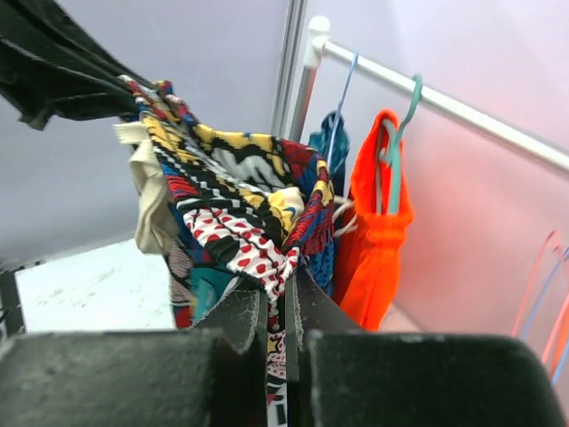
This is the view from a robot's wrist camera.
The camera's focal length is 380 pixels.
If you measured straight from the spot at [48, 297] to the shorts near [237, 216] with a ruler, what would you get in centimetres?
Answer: 81.1 cm
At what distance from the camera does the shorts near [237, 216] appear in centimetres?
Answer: 13.7 cm
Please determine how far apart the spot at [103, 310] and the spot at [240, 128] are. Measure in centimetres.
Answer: 55.7 cm
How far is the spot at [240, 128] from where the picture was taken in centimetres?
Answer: 102.7 cm
